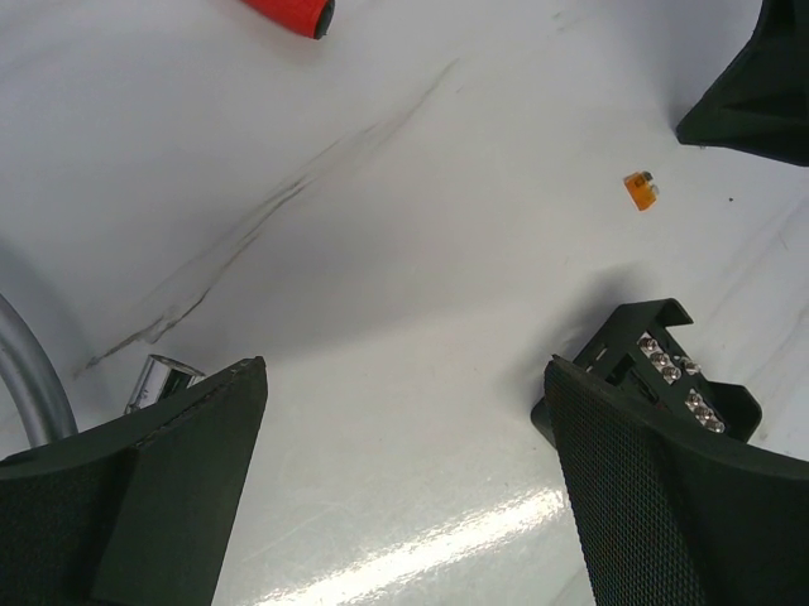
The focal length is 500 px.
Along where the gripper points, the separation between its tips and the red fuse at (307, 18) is one hundred forty-seven millimetres.
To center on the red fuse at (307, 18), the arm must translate left.
